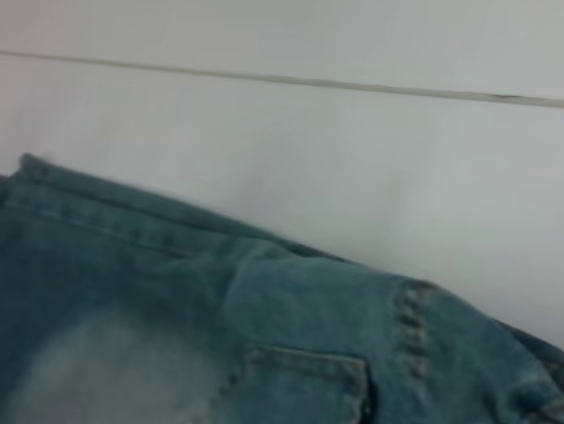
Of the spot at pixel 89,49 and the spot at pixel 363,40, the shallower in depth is the spot at pixel 363,40.
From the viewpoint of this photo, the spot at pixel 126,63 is 22.0 inches away.
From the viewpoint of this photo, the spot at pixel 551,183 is 14.7 inches away.
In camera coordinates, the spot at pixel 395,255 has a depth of 15.4 inches.
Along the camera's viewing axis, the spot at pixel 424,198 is 15.8 inches out.
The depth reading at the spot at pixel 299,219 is 16.9 inches.
